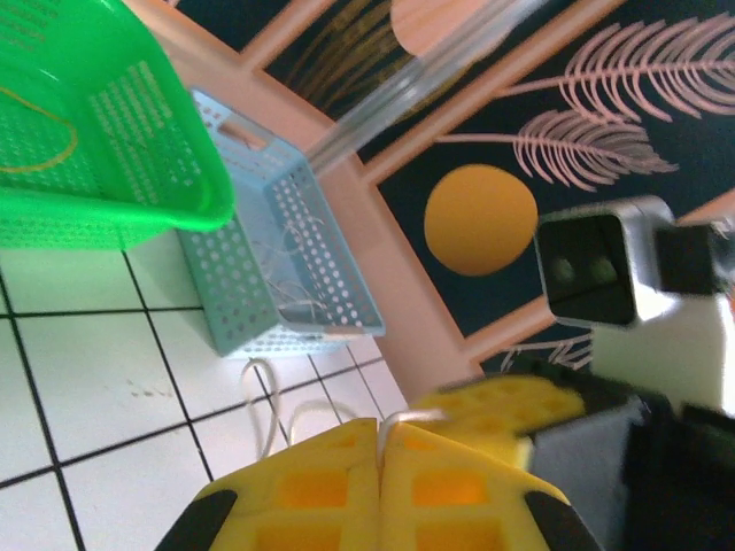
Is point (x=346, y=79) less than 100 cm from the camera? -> yes
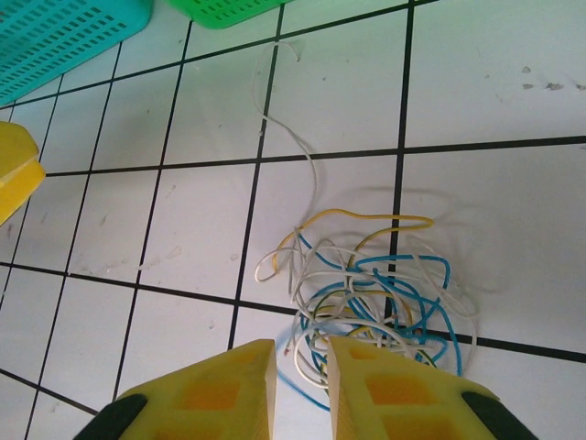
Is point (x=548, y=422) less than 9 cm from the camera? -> no
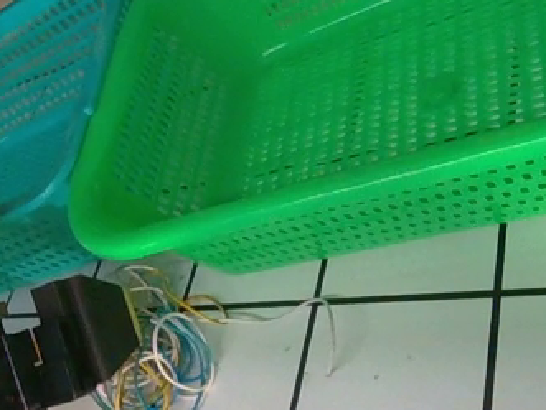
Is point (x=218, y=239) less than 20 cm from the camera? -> no
